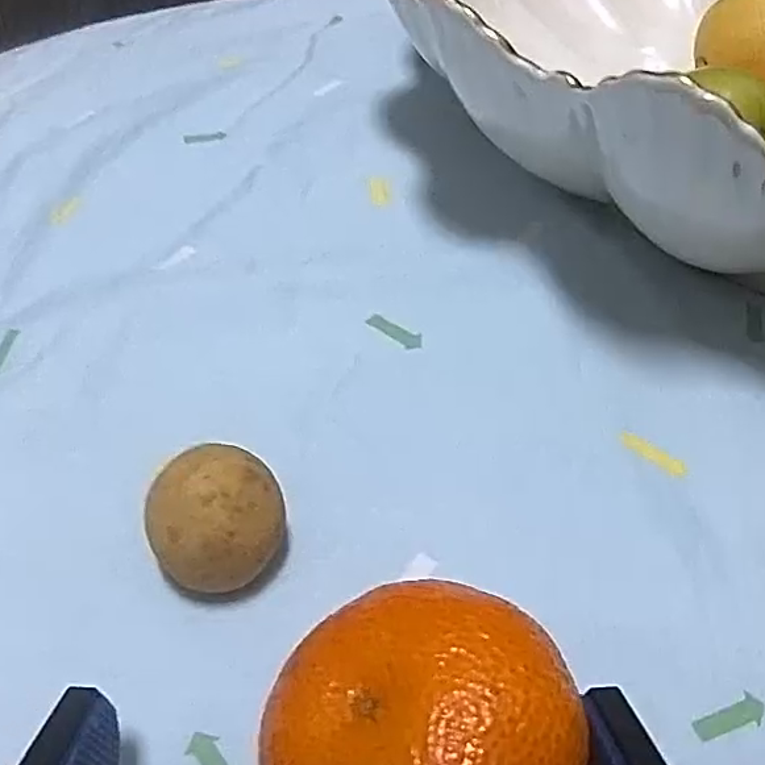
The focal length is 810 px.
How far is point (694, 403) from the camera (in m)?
0.173
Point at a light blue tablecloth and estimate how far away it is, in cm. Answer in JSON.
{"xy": [91, 281], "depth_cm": 20.8}
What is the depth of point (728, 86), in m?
0.164
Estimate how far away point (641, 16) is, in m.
0.282
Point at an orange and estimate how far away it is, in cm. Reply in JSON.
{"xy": [427, 748], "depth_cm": 9.6}
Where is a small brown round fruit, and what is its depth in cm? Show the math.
Position in the image: (216, 518)
Endpoints: (188, 447), (243, 594)
Size in pixels = √((243 - 188)² + (594 - 447)²) = 157 px
True size ≈ 2.8 cm
Depth = focal length × true size / size in pixels = 810 × 2.8 / 157 = 14.4 cm
